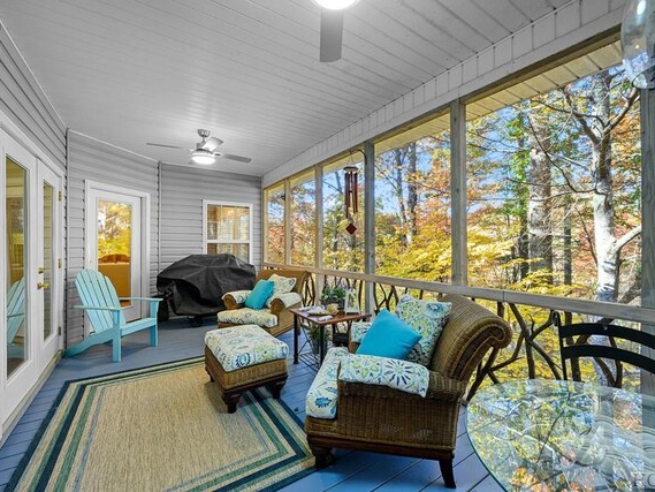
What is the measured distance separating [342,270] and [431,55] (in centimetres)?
284

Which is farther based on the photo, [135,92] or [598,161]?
[135,92]

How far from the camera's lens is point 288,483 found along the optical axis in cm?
170

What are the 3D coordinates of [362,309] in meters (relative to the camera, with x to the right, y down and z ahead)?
(0.44, 0.80, 3.96)

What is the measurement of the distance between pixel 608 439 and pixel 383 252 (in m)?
2.89

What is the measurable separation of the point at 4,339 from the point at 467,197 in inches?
144

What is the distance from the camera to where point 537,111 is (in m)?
2.65

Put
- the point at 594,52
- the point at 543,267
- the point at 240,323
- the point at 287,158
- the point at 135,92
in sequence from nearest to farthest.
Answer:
the point at 594,52, the point at 543,267, the point at 135,92, the point at 240,323, the point at 287,158

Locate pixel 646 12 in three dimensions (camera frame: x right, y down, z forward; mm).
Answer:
(1018, -745, 975)

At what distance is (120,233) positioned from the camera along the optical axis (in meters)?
5.11

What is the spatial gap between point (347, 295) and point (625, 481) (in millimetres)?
2431

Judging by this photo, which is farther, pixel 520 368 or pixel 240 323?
pixel 240 323

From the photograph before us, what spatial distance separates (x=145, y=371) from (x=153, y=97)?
109 inches

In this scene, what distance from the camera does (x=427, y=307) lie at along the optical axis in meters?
2.09

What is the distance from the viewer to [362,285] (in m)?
3.97

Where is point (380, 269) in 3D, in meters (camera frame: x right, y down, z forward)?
(0.66, 0.28, 3.87)

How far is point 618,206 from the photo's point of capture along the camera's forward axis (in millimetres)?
2128

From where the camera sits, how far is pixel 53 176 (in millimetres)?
3527

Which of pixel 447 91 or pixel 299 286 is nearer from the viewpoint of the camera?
pixel 447 91

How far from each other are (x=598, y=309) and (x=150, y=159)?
618 cm

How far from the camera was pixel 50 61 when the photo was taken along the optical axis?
261 centimetres

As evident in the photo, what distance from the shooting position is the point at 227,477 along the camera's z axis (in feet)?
5.76

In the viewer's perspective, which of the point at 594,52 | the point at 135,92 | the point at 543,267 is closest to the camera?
the point at 594,52
